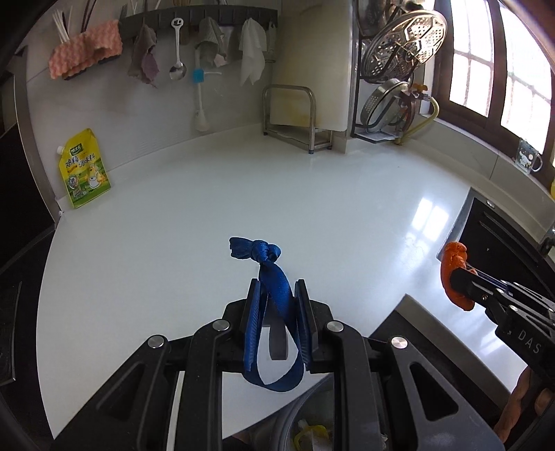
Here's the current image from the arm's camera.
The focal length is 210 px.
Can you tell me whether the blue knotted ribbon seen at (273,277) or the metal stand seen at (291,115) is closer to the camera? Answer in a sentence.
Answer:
For the blue knotted ribbon seen at (273,277) versus the metal stand seen at (291,115), closer to the camera is the blue knotted ribbon.
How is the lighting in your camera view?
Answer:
Bright, with daylight from a window on the right.
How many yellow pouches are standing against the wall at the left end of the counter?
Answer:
There is one yellow pouch there.
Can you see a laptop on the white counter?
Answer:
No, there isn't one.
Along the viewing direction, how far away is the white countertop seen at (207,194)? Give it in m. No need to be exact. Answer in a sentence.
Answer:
The range from the camera to the white countertop seen at (207,194) is 0.37 meters.
